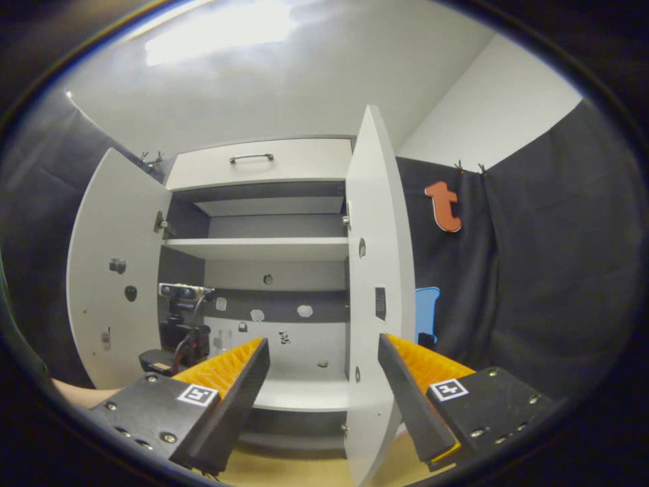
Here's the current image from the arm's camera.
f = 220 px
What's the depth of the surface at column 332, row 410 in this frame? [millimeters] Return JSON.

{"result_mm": 384}

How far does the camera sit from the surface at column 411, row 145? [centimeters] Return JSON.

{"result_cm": 202}

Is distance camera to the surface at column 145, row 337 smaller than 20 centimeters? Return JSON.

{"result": false}

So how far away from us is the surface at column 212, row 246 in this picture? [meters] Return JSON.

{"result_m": 0.46}

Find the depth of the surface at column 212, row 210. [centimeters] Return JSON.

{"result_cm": 62}

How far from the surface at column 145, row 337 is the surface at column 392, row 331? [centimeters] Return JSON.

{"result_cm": 48}

